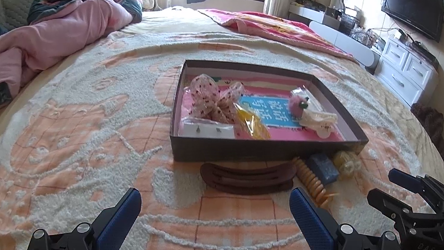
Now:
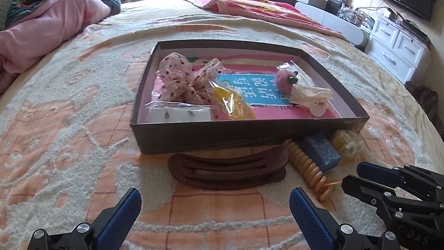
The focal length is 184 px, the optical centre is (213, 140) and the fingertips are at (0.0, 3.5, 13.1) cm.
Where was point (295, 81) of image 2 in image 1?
[305, 106]
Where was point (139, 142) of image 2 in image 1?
[173, 150]
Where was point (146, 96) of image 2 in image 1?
[178, 111]
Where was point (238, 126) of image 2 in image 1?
[257, 144]
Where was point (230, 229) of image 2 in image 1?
[247, 225]
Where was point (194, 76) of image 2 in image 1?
[220, 97]
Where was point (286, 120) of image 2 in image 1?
[296, 141]
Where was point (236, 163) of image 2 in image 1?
[254, 174]
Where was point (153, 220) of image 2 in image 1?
[185, 215]
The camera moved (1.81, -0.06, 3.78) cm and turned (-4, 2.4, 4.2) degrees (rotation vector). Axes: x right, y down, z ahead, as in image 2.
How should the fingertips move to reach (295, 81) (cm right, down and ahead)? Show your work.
In image 1: (305, 106)
Lens distortion: too large to triangulate
Depth by eye ≈ 23.8 cm
Right of the camera ≈ 11.8 cm
Down from the camera ≈ -8.5 cm
Offset = (right, down, depth) − fingertips = (11.8, -8.5, 23.8) − (0.0, 3.5, 13.1) = (11.8, -12.0, 10.7) cm
Would closing now pinch that exact spot? no
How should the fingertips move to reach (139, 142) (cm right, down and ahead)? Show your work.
In image 1: (173, 150)
Lens distortion: too large to triangulate
Depth by eye ≈ 16.0 cm
Right of the camera ≈ -6.9 cm
Down from the camera ≈ 0.2 cm
Offset = (right, down, depth) − fingertips = (-6.9, 0.2, 16.0) − (0.0, 3.5, 13.1) = (-6.9, -3.3, 2.9) cm
Would closing now pinch that exact spot? no
